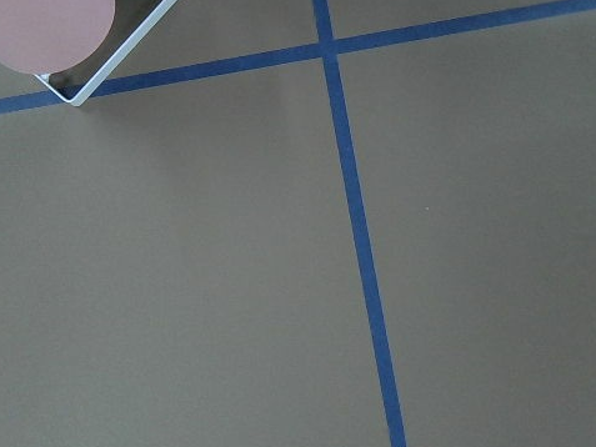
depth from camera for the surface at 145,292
37.7 centimeters
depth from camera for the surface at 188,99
37.7 centimeters
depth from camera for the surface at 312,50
37.9 centimeters
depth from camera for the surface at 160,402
37.9 centimeters
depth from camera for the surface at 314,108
38.0 centimeters
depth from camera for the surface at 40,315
37.5 centimeters
